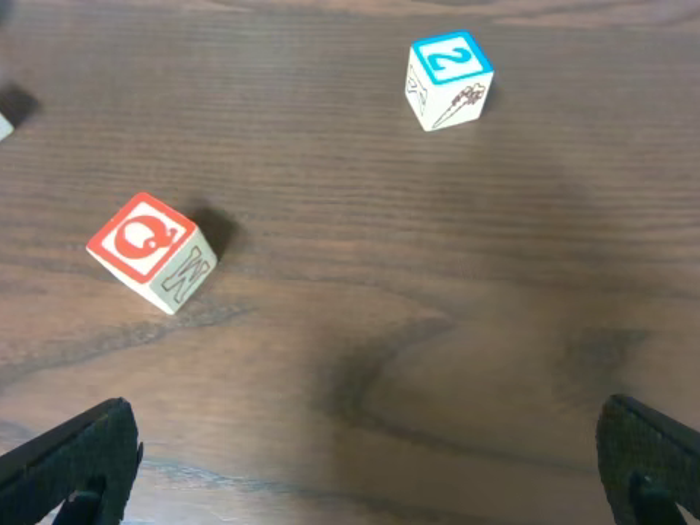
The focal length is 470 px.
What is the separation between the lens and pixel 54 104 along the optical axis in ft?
0.79

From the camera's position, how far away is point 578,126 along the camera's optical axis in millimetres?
231

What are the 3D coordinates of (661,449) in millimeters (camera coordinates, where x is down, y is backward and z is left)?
(29, -72, -48)

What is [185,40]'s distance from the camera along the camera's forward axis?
261 millimetres

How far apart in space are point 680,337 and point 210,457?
0.613 feet

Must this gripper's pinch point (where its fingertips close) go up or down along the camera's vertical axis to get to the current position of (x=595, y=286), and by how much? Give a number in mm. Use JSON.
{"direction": "up", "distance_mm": 24}

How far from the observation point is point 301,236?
20.7 cm

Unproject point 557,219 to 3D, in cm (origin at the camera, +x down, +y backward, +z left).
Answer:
(-1.9, -20.9, -9.3)

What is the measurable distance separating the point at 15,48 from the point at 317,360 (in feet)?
0.80

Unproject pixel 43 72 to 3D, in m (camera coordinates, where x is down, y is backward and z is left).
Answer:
(-0.101, -0.252, 0.163)

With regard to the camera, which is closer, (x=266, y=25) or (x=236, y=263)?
(x=236, y=263)

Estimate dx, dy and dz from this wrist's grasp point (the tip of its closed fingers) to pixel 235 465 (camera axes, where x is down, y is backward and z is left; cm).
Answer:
(3.8, -7.3, 4.2)

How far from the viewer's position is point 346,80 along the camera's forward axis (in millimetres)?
246

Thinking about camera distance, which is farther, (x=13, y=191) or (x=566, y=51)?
(x=566, y=51)

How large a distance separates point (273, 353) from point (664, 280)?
0.541ft

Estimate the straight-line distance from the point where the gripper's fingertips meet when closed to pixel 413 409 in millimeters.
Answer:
86

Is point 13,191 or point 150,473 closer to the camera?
point 150,473

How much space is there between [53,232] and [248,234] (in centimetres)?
8.6

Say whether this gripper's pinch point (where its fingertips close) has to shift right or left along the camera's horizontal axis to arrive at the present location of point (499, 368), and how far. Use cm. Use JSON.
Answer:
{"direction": "right", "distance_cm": 5.6}

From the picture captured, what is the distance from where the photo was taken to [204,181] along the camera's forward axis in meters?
0.22

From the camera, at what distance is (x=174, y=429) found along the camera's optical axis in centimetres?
17.4

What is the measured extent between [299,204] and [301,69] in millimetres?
85

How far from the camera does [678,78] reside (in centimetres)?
24.4

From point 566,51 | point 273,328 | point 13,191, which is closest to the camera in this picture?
point 273,328

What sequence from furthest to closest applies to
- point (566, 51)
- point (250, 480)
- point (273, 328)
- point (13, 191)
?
point (566, 51), point (13, 191), point (273, 328), point (250, 480)

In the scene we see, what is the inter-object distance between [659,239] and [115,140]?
25.7cm

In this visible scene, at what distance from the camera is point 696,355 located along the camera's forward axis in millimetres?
182
